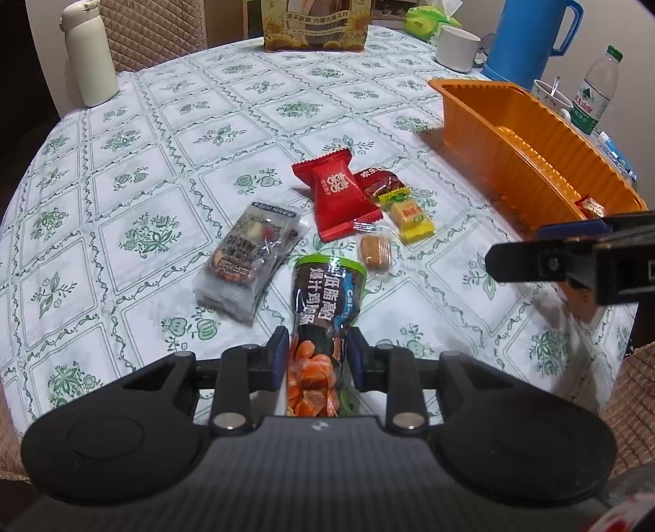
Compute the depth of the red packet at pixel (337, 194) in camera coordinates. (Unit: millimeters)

217 millimeters.

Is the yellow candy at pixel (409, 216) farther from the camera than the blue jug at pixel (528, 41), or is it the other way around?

The blue jug.

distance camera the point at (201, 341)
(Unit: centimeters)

17.3 centimeters.

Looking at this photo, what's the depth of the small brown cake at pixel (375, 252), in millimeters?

205 millimeters.

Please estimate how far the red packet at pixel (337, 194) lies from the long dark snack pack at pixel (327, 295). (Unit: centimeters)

9.1 centimeters.

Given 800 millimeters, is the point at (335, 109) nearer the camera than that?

Yes.

